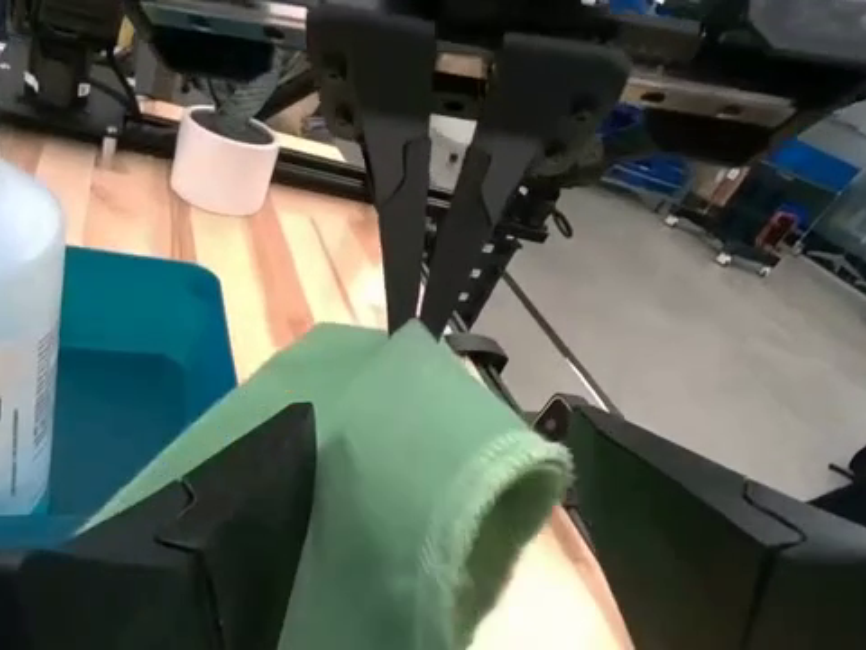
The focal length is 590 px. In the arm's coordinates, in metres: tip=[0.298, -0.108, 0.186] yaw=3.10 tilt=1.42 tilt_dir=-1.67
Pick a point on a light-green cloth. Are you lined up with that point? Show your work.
Light-green cloth: pixel (442, 481)
Going straight down, the gripper lands at: (451, 433)
Error right in the image ≈ -0.005 m
Error up in the image ≈ -0.020 m
Image right, in the arm's axes = (cos(yaw), sin(yaw)) = (cos(3.10), sin(3.10)) = (-0.999, 0.042)
Image up, in the arm's axes = (-sin(yaw), cos(yaw)) = (-0.042, -0.999)
Move = error right · image right + error up · image up = -0.005 · (-0.999, 0.042) + (-0.020) · (-0.042, -0.999) = (0.006, 0.020) m
Goal = tip + move = (0.298, -0.108) + (0.006, 0.020) = (0.304, -0.088) m
Length of the move = √(0.006² + 0.020²) = 0.021 m
Lined up (within 0.02 m)? 0.021 ≥ 0.02, so no
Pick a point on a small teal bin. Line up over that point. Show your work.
Small teal bin: pixel (147, 354)
Going straight down, the gripper lands at: (451, 433)
Error right in the image ≈ -0.121 m
Error up in the image ≈ 0.237 m
Image right, in the arm's axes = (cos(yaw), sin(yaw)) = (cos(3.10), sin(3.10)) = (-0.999, 0.042)
Image up, in the arm's axes = (-sin(yaw), cos(yaw)) = (-0.042, -0.999)
Move = error right · image right + error up · image up = -0.121 · (-0.999, 0.042) + 0.237 · (-0.042, -0.999) = (0.111, -0.242) m
Goal = tip + move = (0.298, -0.108) + (0.111, -0.242) = (0.409, -0.350) m
Length of the move = √(0.111² + (-0.242)²) = 0.266 m
Lined up before the move (within 0.02 m)? 0.266 ≥ 0.02, so no
